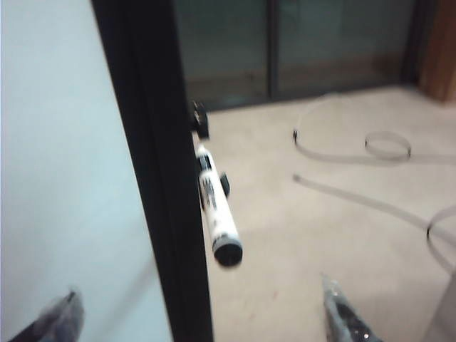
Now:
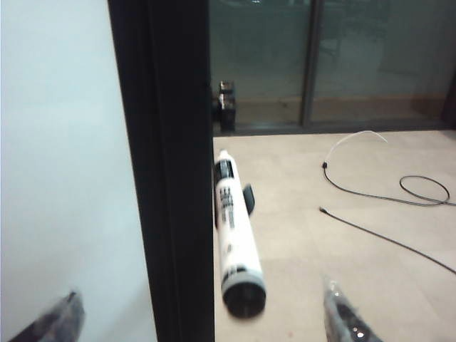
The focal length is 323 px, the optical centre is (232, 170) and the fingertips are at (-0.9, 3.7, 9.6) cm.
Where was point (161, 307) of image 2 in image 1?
[164, 273]
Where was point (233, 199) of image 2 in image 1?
[214, 187]
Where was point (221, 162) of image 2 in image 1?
[201, 157]
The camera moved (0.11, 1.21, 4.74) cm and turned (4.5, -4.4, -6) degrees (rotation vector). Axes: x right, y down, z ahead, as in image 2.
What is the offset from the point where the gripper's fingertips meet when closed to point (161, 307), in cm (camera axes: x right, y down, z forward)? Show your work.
In image 1: (164, 273)
Lens distortion: small
With the camera's turn undone = (164, 273) rotated by (-4.5, 4.4, 6) degrees = (176, 293)
Shift in x = 176 - 161 = 15 px
Pixels from centre = 176 - 232 = -56 px
Depth = (focal length * move right - pixels from centre * move ahead) / shift = (323 * 0.11 - (-56) * 4.74) / 15 = (35.53 - (-265.44)) / 15 = 300.97 / 15 = 20.1 cm
Right of the camera = (x - centre x) * depth / focal length = (161 - 232) * 20.1 / 323 = -4.4 cm
Down from the camera = (y - centre y) * depth / focal length = (307 - 170) * 20.1 / 323 = 8.5 cm
Offset = (right, down, depth) - fingertips = (-4.4, 8.5, 20.1) - (-0.9, 3.7, 9.6) = (-3.5, 4.8, 10.5) cm
Would the fingertips close on that exact spot? no
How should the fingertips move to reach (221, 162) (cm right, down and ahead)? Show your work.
In image 1: (201, 157)
Lens distortion: small, but the shift is too small to rely on once the turn is undone
Depth ≈ 19.9 cm
Right of the camera = (x - centre x) * depth / focal length = (221 - 232) * 19.9 / 323 = -0.7 cm
Down from the camera = (y - centre y) * depth / focal length = (162 - 170) * 19.9 / 323 = -0.5 cm
Offset = (right, down, depth) - fingertips = (-0.7, -0.5, 19.9) - (-0.9, 3.7, 9.6) = (0.2, -4.2, 10.3) cm
Would the fingertips close on that exact spot? no
